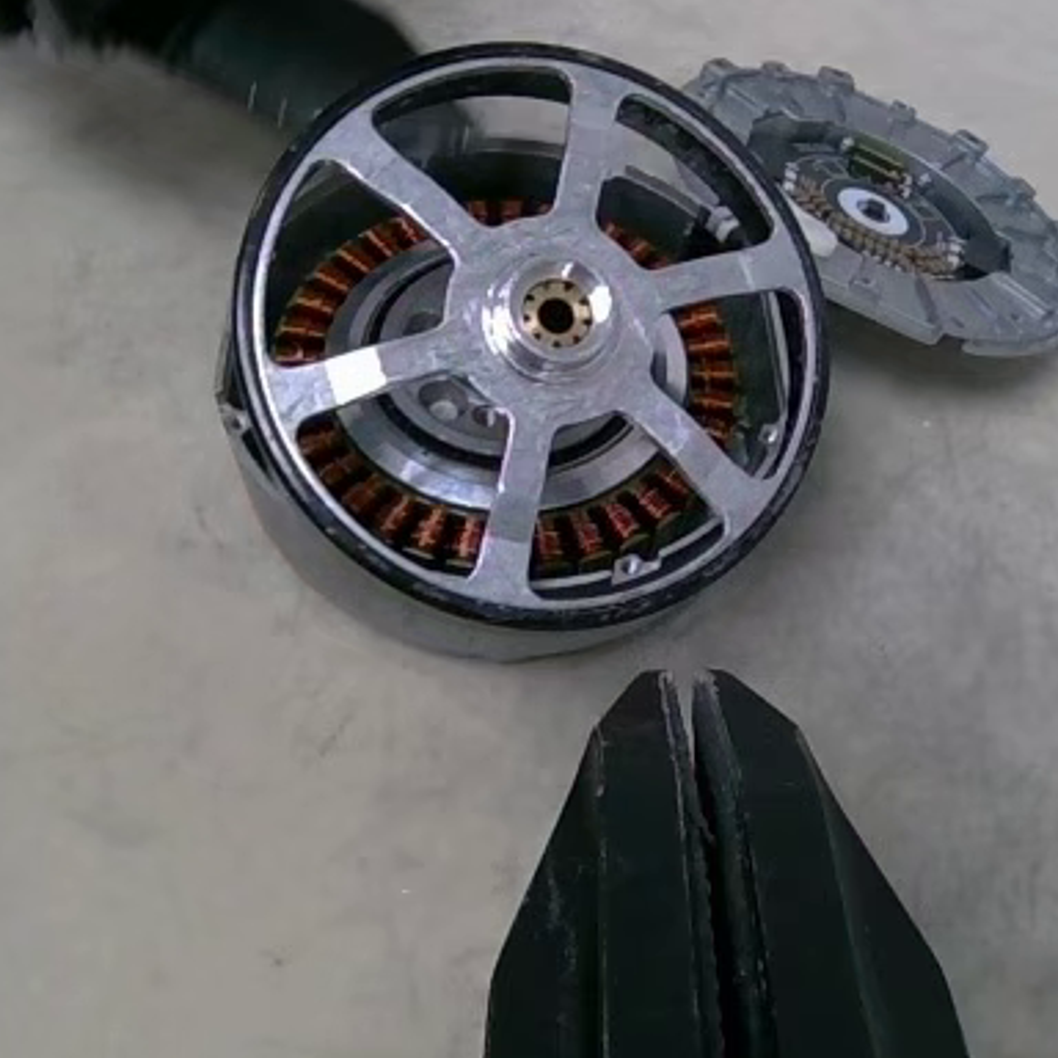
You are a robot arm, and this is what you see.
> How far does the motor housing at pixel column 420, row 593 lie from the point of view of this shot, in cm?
15.4
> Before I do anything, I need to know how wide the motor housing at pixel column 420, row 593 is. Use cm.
9.4
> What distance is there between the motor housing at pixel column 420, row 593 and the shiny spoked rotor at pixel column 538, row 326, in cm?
4.8
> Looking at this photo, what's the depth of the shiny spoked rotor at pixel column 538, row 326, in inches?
6.7
